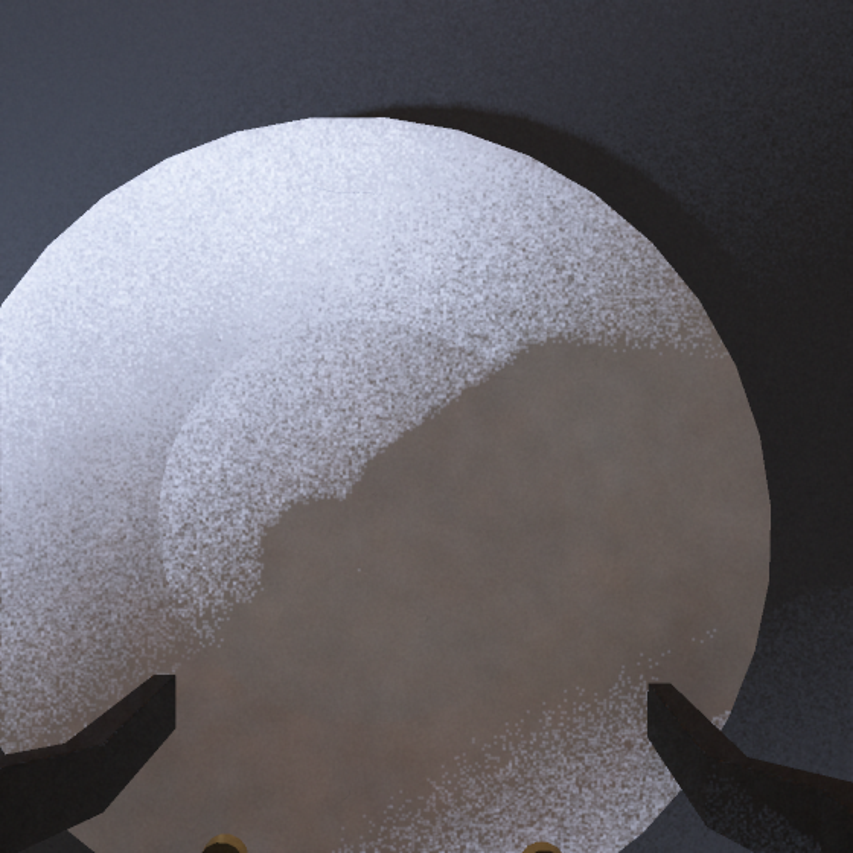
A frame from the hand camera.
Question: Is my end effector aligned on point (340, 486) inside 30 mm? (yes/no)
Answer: no

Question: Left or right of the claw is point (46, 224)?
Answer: left

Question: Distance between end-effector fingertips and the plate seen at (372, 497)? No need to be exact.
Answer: 44 mm

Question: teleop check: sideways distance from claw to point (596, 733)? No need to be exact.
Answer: 40 mm to the right

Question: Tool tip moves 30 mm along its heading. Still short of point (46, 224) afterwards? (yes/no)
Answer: no

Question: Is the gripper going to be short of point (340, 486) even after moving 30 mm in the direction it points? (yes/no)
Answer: no

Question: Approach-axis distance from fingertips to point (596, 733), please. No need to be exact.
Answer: 6 mm

